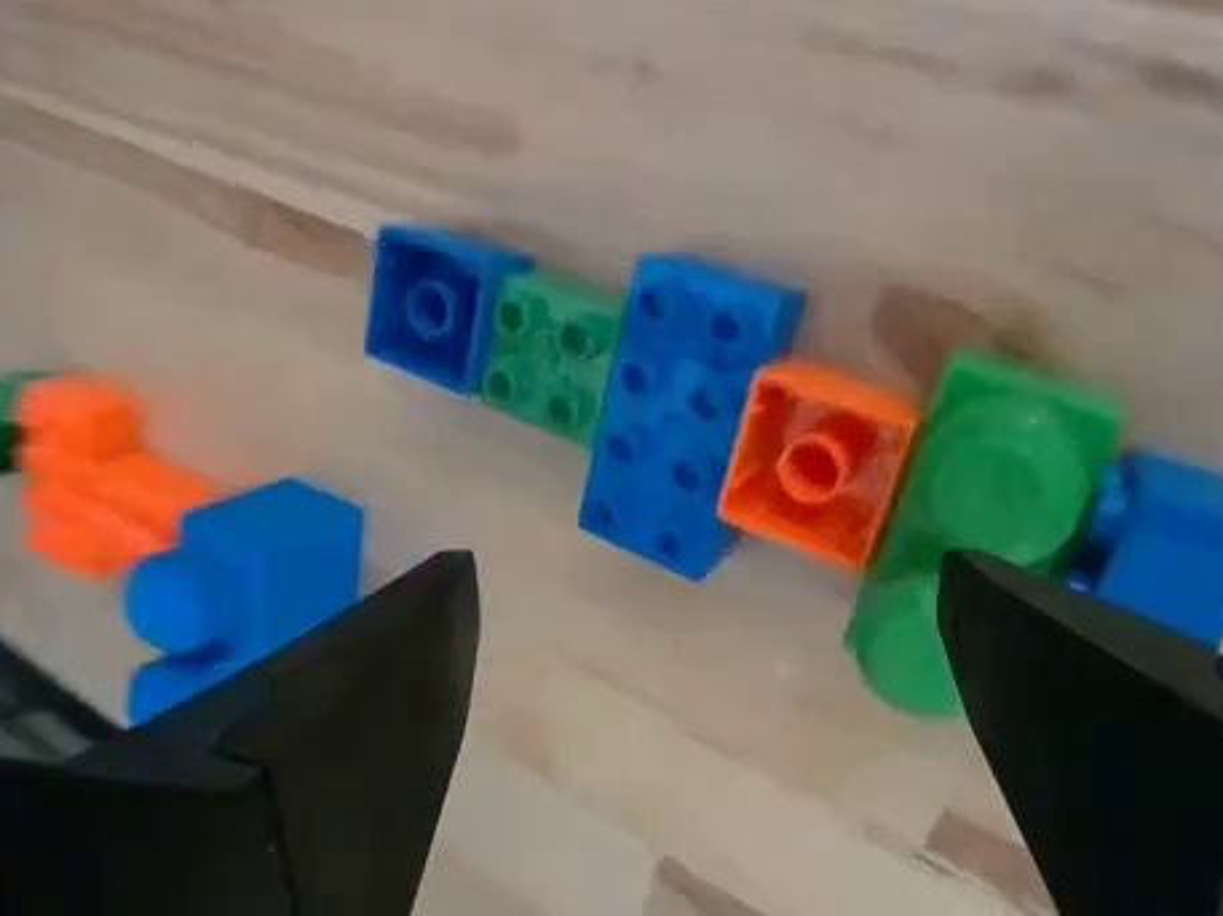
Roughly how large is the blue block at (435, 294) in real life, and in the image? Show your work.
Physical size ≈ 3.5 cm
Edge pixels: (404, 370), (461, 234)
Size in the image = sqrt((461 - 404)^2 + (370 - 234)^2) = 147 px
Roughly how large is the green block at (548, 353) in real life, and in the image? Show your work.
Physical size ≈ 3.3 cm
Edge pixels: (531, 423), (567, 280)
Size in the image = sqrt((567 - 531)^2 + (423 - 280)^2) = 147 px
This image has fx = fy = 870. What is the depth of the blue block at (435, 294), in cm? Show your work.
Depth = focal length * physical size / size in the image = 870 * 3.5 / 147 = 20.7 cm
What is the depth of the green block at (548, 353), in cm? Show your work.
Depth = focal length * physical size / size in the image = 870 * 3.3 / 147 = 19.5 cm
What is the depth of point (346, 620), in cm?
8.5
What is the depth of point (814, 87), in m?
0.175
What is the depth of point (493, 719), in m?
0.255
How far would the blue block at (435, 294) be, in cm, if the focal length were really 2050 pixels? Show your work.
Depth = focal length * physical size / size in the image = 2050 * 3.5 / 147 = 48.8 cm
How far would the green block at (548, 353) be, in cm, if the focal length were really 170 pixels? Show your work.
Depth = focal length * physical size / size in the image = 170 * 3.3 / 147 = 3.8 cm
